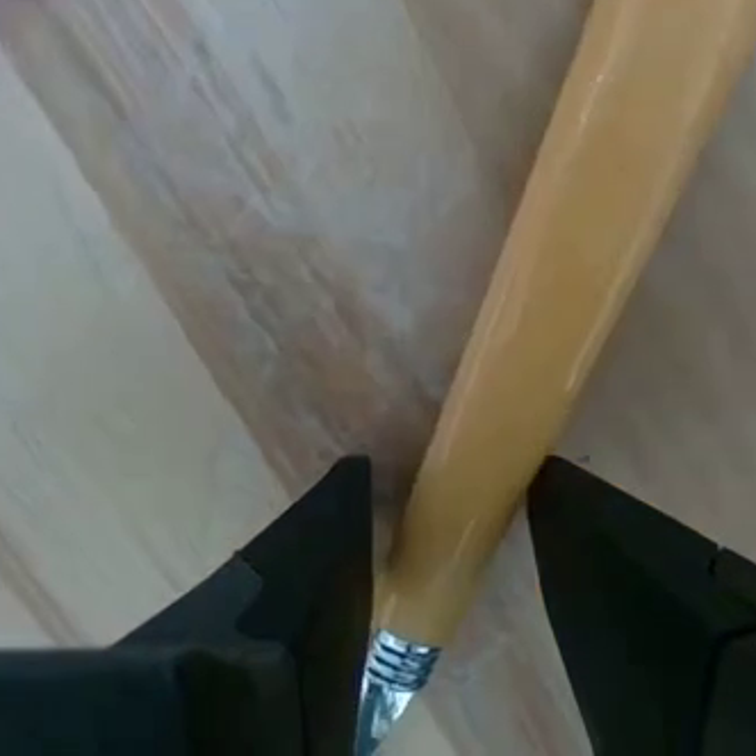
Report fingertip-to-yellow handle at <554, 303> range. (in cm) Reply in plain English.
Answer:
Distance from the fingertips to the yellow handle at <554, 303>: 3.2 centimetres.
